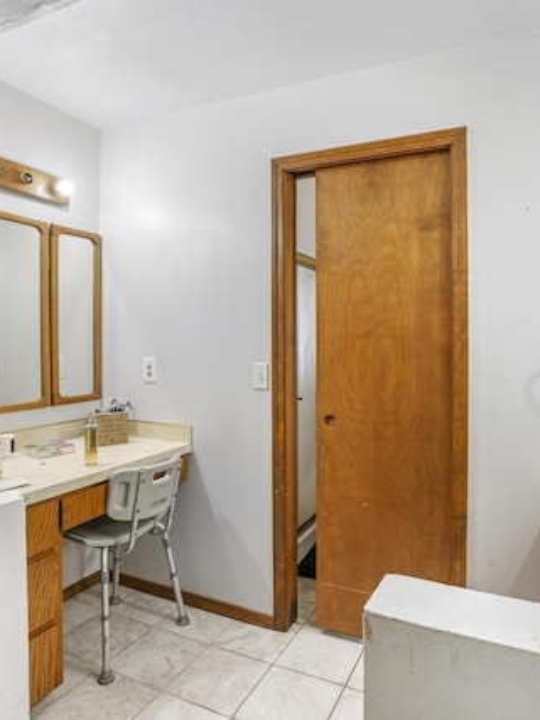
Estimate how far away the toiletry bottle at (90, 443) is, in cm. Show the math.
Opposite edges: (90, 415), (91, 465)
True size ≈ 22.2 cm
Size in the image = √((91 - 90)² + (465 - 415)²) = 50 px
Focal length ≈ 460 px
Distance = focal length × true size / size in the image = 460 × 22.2 / 50 = 204.2 cm
